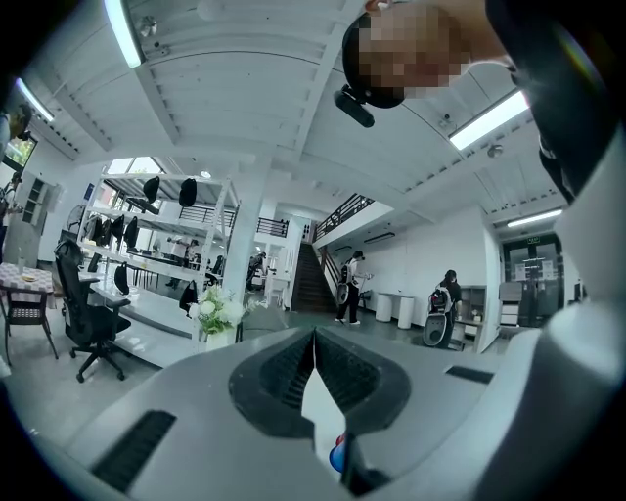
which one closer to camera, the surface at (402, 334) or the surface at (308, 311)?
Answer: The surface at (402, 334)
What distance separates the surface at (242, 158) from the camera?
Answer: About 5.4 feet
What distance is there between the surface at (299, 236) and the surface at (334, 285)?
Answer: About 5.9 feet
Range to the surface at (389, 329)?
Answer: About 8.2 feet
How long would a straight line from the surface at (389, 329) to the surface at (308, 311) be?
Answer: About 6.1 feet
